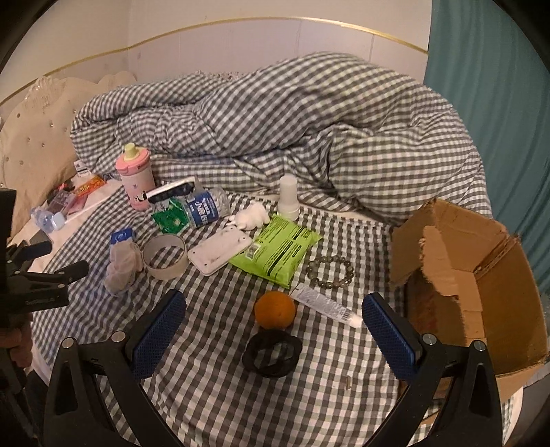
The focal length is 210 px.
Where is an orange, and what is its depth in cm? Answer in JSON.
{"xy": [275, 309], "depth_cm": 26.6}
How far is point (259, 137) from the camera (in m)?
0.398
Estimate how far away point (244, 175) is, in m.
0.476
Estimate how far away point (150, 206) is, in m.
0.463
